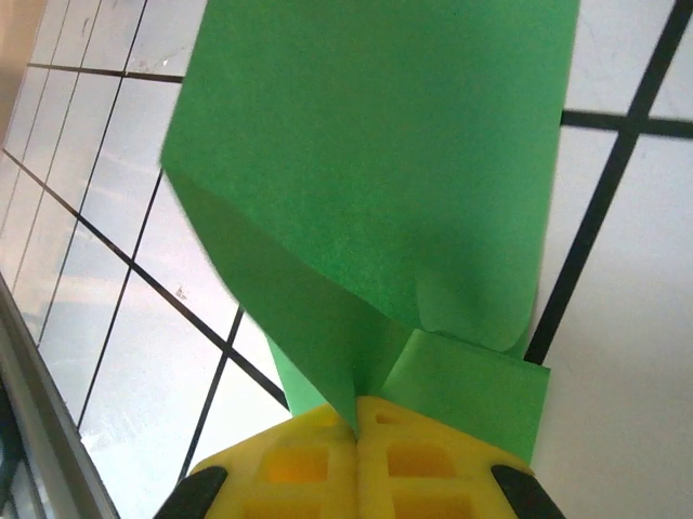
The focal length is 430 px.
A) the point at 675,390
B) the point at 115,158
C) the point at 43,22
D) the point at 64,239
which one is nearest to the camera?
the point at 675,390

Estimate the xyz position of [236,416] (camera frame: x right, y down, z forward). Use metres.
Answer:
(-0.039, 0.054, 0.152)

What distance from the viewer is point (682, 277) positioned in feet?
0.26

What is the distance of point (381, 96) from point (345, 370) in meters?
0.06

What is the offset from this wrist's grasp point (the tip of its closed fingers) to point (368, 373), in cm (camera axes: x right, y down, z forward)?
(0.3, -1.0, 0.2)

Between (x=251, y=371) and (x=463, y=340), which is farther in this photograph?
(x=251, y=371)

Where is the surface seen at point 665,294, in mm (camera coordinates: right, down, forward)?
(60, 6, 80)

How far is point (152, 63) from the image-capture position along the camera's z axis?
25.3 centimetres

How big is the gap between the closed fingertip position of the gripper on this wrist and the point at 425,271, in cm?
3.7

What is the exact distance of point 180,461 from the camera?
169mm

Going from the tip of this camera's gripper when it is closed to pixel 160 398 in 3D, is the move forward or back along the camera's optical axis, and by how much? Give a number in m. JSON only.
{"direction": "forward", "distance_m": 0.093}

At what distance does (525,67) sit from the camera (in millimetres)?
100

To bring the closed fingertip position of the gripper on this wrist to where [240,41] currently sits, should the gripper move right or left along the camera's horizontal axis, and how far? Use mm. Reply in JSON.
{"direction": "left", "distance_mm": 22}

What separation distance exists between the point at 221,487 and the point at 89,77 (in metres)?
0.37

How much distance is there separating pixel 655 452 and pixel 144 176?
0.799 ft

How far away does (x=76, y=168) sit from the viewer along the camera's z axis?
0.31m

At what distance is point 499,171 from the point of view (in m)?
0.10

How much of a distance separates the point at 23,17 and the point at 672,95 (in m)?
0.66

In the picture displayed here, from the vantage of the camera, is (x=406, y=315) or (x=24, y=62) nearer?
(x=406, y=315)

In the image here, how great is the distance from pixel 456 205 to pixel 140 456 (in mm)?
178

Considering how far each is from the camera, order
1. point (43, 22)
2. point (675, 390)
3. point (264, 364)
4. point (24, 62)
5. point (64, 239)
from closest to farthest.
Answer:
point (675, 390)
point (264, 364)
point (64, 239)
point (43, 22)
point (24, 62)

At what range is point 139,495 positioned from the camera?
7.27 inches

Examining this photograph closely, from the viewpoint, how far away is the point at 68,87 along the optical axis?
1.180ft

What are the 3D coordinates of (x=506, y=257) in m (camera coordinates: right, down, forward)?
(0.037, -0.001, 0.098)

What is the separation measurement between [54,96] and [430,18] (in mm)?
411

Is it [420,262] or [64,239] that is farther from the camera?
[64,239]

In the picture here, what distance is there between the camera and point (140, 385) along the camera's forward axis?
19.9cm
